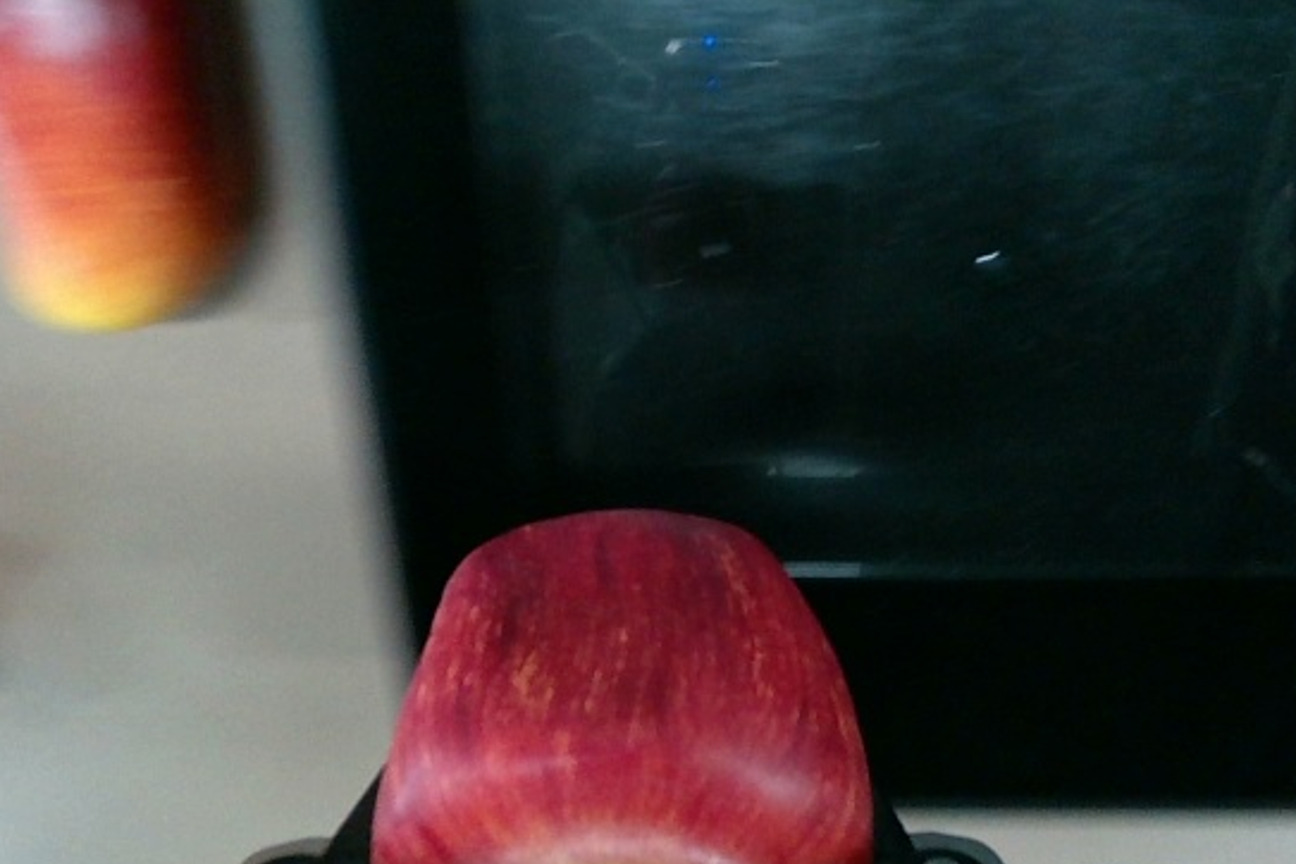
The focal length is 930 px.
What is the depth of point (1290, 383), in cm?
28.9
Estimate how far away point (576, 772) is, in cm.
10.3
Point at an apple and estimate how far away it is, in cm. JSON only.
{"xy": [626, 798], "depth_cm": 10.3}
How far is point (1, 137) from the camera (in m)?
0.219
